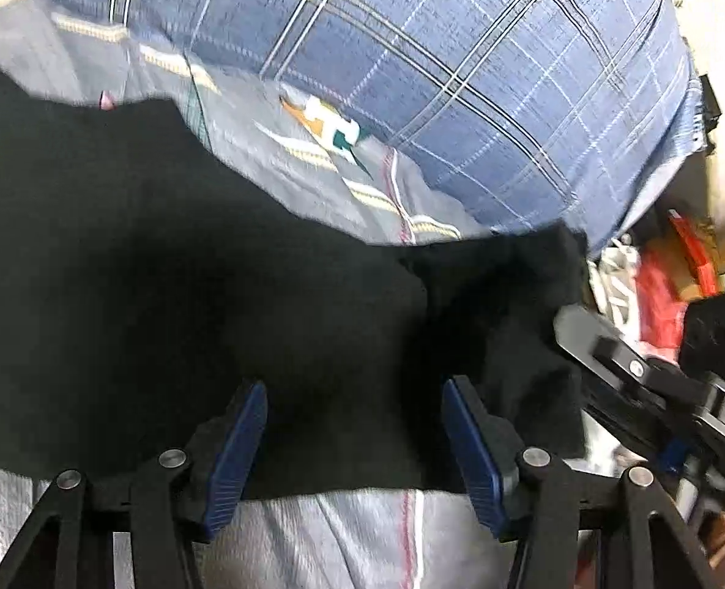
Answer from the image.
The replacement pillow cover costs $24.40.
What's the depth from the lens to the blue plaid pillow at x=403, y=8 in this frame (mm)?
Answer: It's 248 millimeters away.
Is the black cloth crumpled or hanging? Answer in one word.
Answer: Crumpled
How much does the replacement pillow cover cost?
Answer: $24.40
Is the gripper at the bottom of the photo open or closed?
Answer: The gripper is open, with a gap between its two fingers.
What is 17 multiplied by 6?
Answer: 102
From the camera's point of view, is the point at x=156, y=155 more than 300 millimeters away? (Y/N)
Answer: N
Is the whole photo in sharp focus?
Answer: No, parts of it look soft and blurry, such as the items at the right edge.
